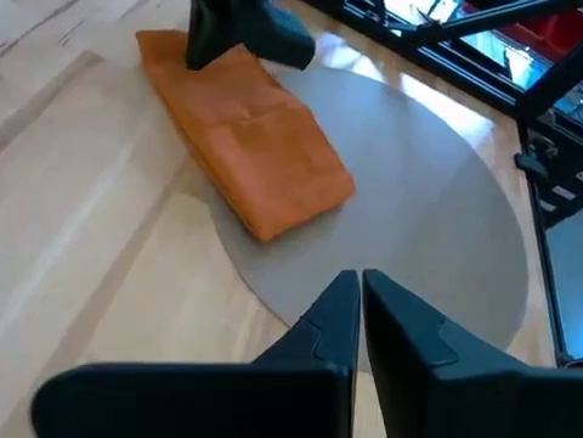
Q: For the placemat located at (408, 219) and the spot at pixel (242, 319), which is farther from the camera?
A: The placemat located at (408, 219)
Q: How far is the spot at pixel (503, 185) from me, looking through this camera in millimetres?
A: Approximately 502 mm
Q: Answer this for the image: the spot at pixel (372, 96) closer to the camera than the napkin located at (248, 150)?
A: Nope
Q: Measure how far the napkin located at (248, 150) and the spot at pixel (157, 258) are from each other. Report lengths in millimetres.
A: Approximately 124 mm
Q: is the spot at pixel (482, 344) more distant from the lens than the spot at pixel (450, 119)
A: Nope
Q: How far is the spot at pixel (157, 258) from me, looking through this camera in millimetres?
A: Approximately 292 mm
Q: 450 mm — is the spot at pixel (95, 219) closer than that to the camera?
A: Yep
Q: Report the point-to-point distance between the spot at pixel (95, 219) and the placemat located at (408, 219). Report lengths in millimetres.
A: Approximately 287 mm
